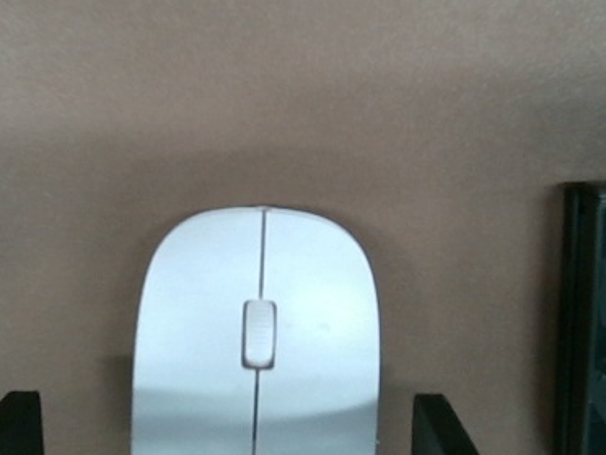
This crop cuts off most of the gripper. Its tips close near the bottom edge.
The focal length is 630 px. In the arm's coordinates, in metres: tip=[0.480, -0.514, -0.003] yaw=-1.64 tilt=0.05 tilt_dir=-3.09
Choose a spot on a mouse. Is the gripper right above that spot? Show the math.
Mouse: pixel (256, 364)
Where the gripper would land: (227, 435)
Error right in the image ≈ 0.008 m
Error up in the image ≈ 0.027 m
Image right, in the arm's axes = (cos(yaw), sin(yaw)) = (cos(-1.64), sin(-1.64)) = (-0.069, -0.998)
Image up, in the arm's axes = (-sin(yaw), cos(yaw)) = (0.998, -0.069)
Move = error right × image right + error up × image up = 0.008 × (-0.069, -0.998) + 0.027 × (0.998, -0.069) = (0.026, -0.010) m
Target = tip + move = (0.480, -0.514) + (0.026, -0.010) = (0.506, -0.524) m
Distance to move = √(0.026² + (-0.010)²) = 0.028 m
Lined up (within 0.02 m)? 0.028 ≥ 0.02, so no
